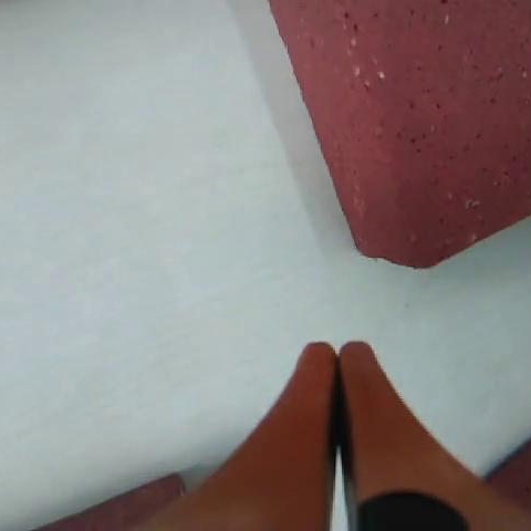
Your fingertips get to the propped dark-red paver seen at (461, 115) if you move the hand 2 inches right, 2 inches up and 3 inches forward.
